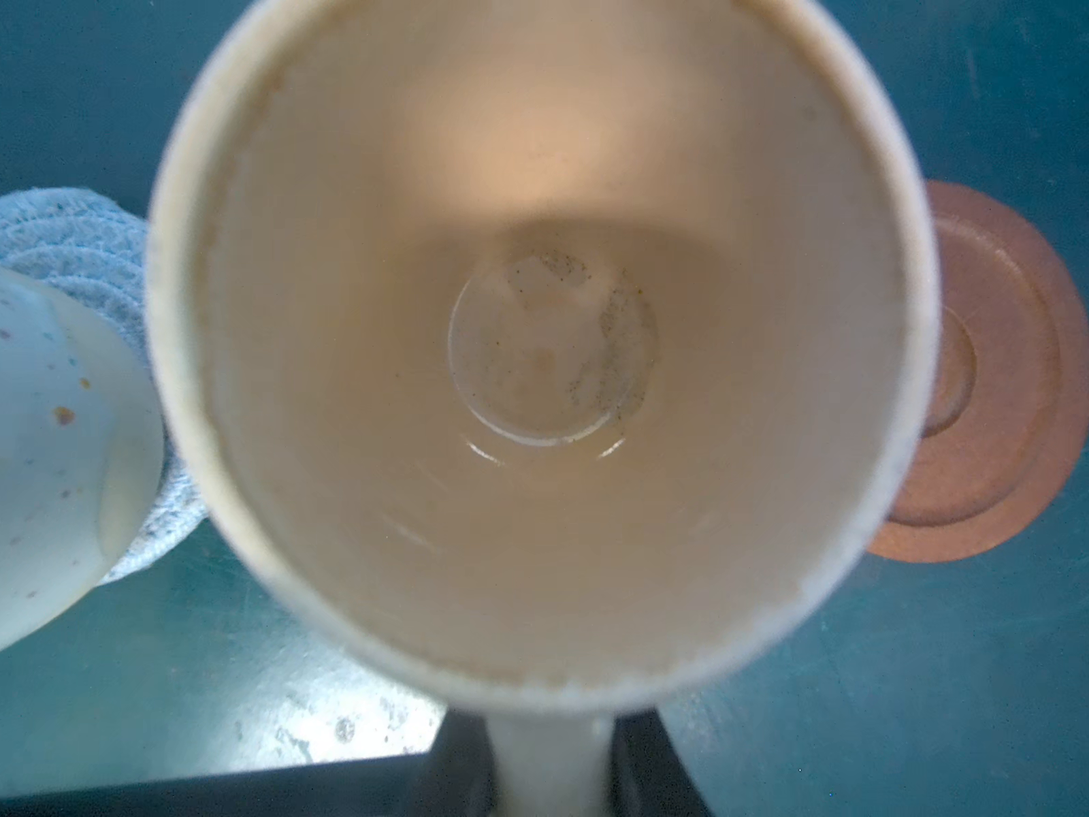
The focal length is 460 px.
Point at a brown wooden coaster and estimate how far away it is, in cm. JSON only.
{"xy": [1013, 389], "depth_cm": 14.2}
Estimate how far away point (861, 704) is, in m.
0.147
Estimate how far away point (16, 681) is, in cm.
13.4
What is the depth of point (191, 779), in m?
0.136
